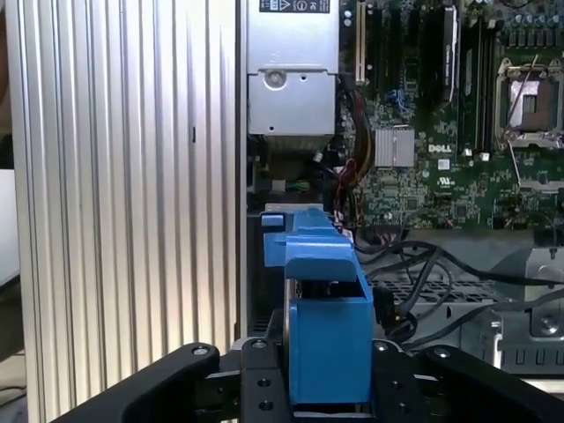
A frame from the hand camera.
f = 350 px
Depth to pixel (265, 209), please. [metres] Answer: 0.26 m
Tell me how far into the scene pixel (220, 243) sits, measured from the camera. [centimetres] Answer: 42 cm
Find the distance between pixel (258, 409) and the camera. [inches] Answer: 3 in
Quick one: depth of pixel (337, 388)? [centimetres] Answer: 10 cm
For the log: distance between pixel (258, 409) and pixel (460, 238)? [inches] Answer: 16 in
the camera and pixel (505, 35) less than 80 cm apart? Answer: yes
